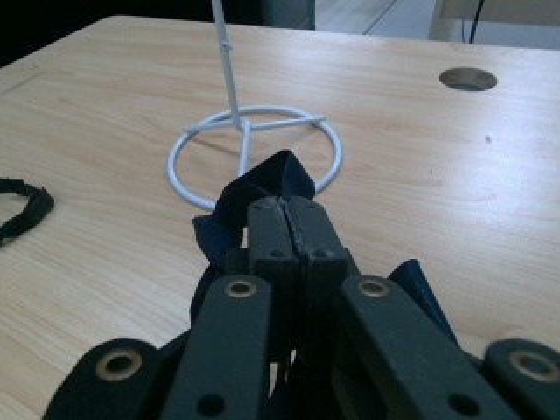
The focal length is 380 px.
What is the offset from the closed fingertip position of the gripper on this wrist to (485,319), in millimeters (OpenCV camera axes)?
(101, 48, 82)

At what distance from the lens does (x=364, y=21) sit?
7.475 ft

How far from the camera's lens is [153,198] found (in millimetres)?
274

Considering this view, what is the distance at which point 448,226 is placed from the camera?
0.239 m

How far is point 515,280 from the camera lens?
0.687 ft

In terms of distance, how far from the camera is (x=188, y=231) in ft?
0.815

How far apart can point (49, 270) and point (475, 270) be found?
0.253 metres

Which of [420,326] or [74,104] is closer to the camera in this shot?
[420,326]

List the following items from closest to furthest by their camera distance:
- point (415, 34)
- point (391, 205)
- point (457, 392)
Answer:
point (457, 392) < point (391, 205) < point (415, 34)

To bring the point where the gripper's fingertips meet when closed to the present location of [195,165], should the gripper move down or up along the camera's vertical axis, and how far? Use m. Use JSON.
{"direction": "up", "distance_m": 0.042}

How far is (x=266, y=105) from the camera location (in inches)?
13.63

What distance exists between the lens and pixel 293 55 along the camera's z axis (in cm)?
43.6

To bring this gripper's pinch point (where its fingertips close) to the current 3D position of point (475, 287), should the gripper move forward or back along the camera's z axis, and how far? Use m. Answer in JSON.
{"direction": "forward", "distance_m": 0.095}

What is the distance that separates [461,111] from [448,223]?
13.6 centimetres

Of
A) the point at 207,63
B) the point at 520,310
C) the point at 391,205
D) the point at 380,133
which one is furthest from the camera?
the point at 207,63

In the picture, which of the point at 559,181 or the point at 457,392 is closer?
the point at 457,392

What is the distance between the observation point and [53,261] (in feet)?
0.772

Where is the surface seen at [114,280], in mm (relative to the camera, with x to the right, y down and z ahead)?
(-100, 43, 223)

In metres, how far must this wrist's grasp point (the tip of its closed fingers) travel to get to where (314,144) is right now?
0.205

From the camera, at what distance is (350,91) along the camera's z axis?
36.6 centimetres

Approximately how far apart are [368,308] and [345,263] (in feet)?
0.050

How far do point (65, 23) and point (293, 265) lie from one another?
1450mm

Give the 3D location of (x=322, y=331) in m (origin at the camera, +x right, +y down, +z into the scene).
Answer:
(0.009, 0.026, 0.084)

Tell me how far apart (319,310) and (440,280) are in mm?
152

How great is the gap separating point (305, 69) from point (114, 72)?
227 mm

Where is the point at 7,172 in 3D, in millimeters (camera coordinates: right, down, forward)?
(-234, -32, 310)

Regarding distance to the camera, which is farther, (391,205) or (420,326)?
(391,205)
